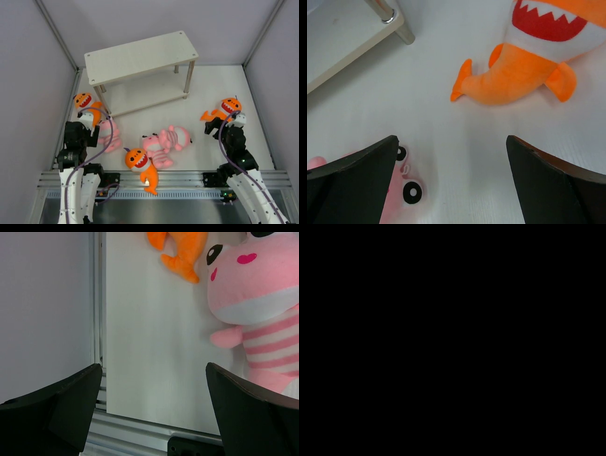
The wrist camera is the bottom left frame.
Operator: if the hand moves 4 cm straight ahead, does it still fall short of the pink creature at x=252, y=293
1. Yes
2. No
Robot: 1
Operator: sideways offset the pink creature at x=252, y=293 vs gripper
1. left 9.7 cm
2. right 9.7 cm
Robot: 2
